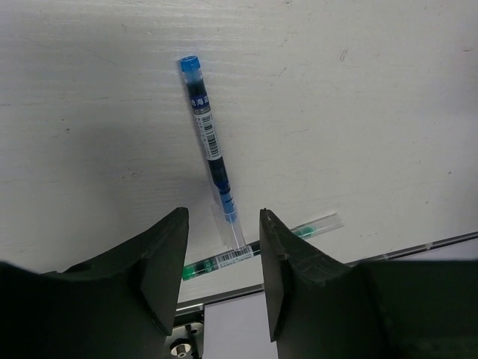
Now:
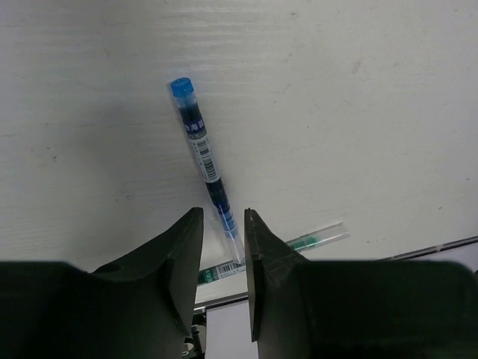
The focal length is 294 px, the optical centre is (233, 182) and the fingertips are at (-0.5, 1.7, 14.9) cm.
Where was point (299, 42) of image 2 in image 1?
[293, 28]
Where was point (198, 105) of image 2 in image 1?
[203, 81]
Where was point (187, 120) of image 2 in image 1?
[193, 95]
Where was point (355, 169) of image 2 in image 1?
[346, 157]
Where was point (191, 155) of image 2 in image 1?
[195, 133]
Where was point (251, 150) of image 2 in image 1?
[250, 131]
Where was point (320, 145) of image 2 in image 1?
[313, 130]
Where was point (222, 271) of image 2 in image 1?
[221, 260]
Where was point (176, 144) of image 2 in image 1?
[181, 122]
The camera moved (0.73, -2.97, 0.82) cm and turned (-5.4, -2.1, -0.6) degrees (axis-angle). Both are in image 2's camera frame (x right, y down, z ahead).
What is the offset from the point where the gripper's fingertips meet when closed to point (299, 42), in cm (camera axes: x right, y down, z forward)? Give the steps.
In image 1: (293, 28)
Lens distortion: small
With the camera's turn undone = (293, 28) rotated by (5.4, 2.1, 0.6) degrees = (310, -10)
Parallax in y = -10 - 42 = -52 px
Pixels from centre = -10 - 182 = -192 px
Depth = (focal length * move down - pixels from centre * move ahead) / parallax = (294 * (-2.97) - (-192) * 0.82) / (-52) = (-873.18 - (-157.44)) / (-52) = -715.74 / (-52) = 13.8 cm
Right of the camera = (x - centre x) * depth / focal length = (299 - 233) * 13.8 / 294 = 3.1 cm
Down from the camera = (y - centre y) * depth / focal length = (42 - 182) * 13.8 / 294 = -6.6 cm
Offset = (right, down, depth) - fingertips = (3.1, -6.6, 13.8) - (-0.5, 1.7, 14.9) = (3.6, -8.3, -1.1) cm
Between the fingers? no
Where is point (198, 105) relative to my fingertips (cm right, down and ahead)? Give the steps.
In image 1: (203, 81)
Lens distortion: small
With the camera's turn undone = (203, 81) rotated by (5.4, 2.1, 0.6) degrees = (214, 49)
Parallax in y = 49 - 105 = -56 px
Pixels from centre = 49 - 182 = -133 px
Depth = (focal length * move down - pixels from centre * move ahead) / parallax = (294 * (-2.97) - (-133) * 0.82) / (-56) = (-873.18 - (-109.06)) / (-56) = -764.12 / (-56) = 13.6 cm
Right of the camera = (x - centre x) * depth / focal length = (198 - 233) * 13.6 / 294 = -1.6 cm
Down from the camera = (y - centre y) * depth / focal length = (105 - 182) * 13.6 / 294 = -3.6 cm
Offset = (right, down, depth) - fingertips = (-1.6, -3.6, 13.6) - (-0.5, 1.7, 14.9) = (-1.1, -5.3, -1.3) cm
Between the fingers? no
